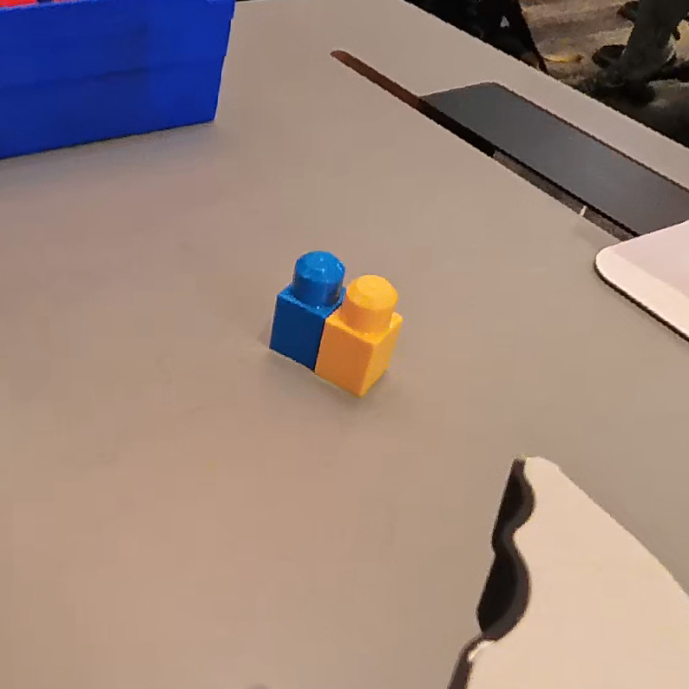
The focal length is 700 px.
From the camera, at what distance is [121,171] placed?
1.797 feet

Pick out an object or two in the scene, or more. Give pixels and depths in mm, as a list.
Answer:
- yellow single-stud block (363, 333): 383 mm
- blue single-stud block (303, 311): 393 mm
- table (87, 469): 323 mm

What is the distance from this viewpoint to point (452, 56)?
2.691 feet

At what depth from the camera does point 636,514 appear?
1.218ft

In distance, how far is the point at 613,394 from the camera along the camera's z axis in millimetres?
442

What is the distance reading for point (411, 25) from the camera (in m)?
0.879
